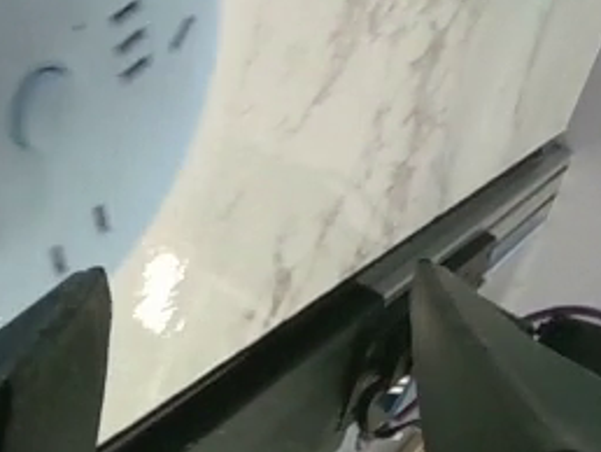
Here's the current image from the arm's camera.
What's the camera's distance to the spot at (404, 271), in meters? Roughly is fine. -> 0.52 m
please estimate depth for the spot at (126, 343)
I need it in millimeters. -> 283 mm
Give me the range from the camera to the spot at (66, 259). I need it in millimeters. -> 176 mm
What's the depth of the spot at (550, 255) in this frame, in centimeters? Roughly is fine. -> 86 cm
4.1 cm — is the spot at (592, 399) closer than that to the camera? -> Nope
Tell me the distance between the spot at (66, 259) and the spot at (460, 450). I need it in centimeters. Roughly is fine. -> 9 cm
